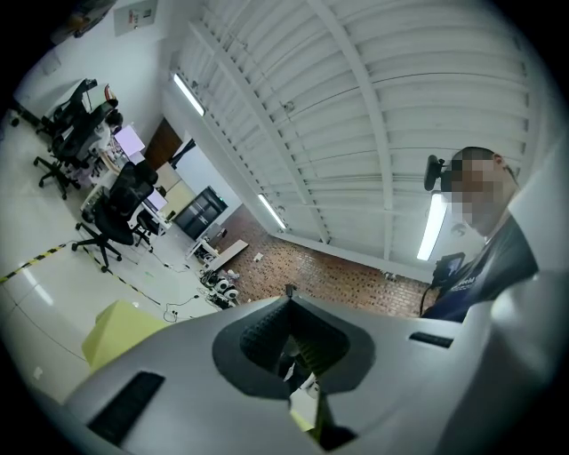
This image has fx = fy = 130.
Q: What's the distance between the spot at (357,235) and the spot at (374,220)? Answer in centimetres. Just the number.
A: 67
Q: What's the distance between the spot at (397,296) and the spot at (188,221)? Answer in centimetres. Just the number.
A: 979
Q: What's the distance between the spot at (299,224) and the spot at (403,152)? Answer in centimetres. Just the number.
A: 313
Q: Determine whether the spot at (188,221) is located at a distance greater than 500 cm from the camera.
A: Yes.
